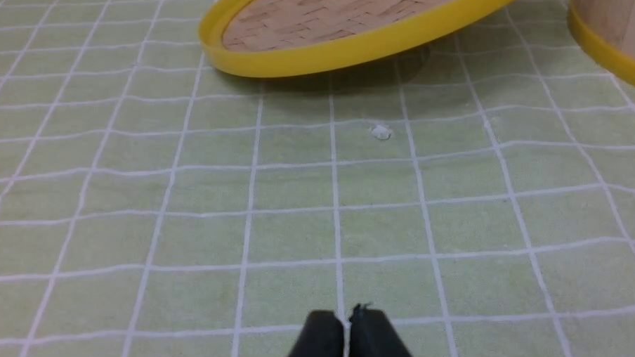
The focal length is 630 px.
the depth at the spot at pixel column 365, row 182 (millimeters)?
Around 358 mm

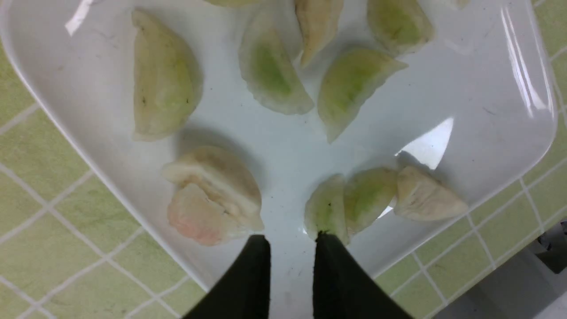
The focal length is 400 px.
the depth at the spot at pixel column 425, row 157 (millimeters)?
Around 252 mm

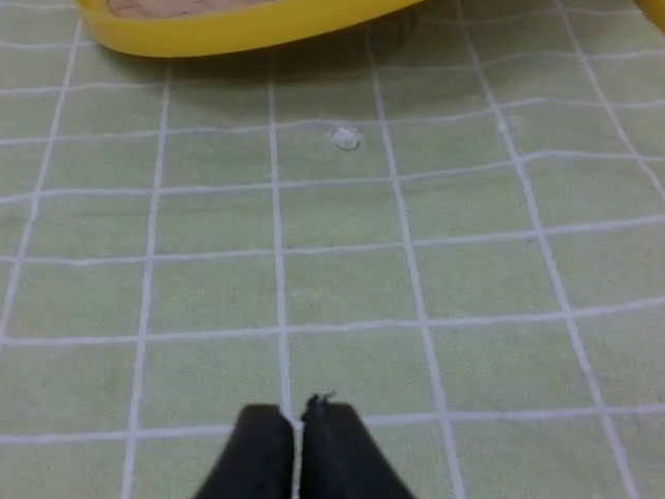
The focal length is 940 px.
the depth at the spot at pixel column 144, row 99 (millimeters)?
Around 413 mm

